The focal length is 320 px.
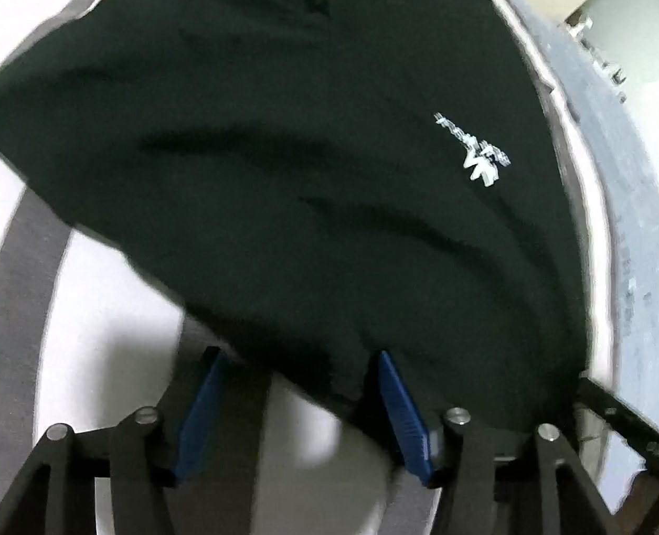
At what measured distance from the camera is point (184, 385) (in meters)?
0.086

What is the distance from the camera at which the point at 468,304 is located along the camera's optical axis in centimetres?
15.1

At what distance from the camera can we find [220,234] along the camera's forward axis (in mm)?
117

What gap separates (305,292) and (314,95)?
9.7 centimetres

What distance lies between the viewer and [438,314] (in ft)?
0.469

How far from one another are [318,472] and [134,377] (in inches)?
3.66

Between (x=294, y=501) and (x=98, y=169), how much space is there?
172 mm

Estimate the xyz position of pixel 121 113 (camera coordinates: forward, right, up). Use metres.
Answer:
(0.111, -0.093, 0.071)

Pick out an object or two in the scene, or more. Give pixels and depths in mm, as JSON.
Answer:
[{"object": "black cotton T-shirt", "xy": [270, 144], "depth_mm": 131}]

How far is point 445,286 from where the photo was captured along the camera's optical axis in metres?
0.148

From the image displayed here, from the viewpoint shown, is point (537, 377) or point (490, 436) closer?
point (490, 436)

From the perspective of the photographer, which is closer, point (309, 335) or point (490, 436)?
point (490, 436)

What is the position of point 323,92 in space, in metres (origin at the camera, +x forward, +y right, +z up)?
(0.147, -0.002, 0.089)

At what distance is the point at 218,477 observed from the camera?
0.366 feet

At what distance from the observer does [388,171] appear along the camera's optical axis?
148 millimetres

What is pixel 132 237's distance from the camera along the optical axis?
0.364 ft

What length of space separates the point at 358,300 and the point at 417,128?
4.09 inches
